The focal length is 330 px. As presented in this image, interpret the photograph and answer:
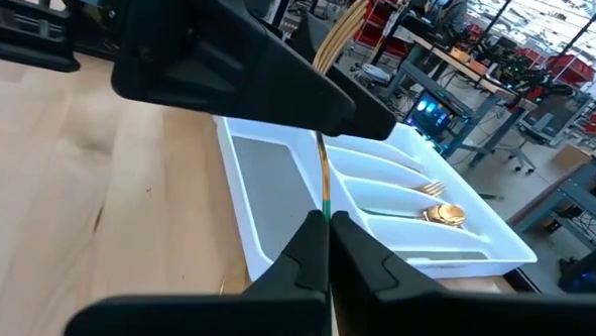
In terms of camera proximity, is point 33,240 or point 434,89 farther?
point 434,89

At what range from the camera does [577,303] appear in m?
0.035

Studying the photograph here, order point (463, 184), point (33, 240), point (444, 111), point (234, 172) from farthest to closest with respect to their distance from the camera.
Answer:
point (444, 111) → point (463, 184) → point (234, 172) → point (33, 240)

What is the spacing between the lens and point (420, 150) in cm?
59.5

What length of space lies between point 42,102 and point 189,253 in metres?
0.238

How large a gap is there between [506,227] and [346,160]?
0.797 feet

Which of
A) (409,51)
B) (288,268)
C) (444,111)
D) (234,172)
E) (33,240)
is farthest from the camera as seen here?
(409,51)

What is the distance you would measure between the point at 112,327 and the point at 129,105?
1.390ft

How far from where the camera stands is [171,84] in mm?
119

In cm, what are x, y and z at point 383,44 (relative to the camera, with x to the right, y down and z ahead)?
(112.8, -162.0, 433.8)

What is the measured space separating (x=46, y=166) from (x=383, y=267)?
0.322 m

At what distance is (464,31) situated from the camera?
145.35 inches

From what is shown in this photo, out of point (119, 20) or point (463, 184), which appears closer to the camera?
point (119, 20)

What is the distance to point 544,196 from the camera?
8.958 ft

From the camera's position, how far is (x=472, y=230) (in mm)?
480

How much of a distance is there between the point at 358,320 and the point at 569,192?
3.304 metres

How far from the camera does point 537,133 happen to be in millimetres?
3836

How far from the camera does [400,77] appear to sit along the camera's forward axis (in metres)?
3.812

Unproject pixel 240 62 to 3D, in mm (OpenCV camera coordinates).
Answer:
(-19, -36, 112)

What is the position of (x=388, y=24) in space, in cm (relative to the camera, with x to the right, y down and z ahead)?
(115.6, -182.4, 419.5)

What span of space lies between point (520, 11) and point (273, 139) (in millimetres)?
4554

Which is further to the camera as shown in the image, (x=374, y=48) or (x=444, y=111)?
(x=374, y=48)

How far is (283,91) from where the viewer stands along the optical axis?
0.112 metres
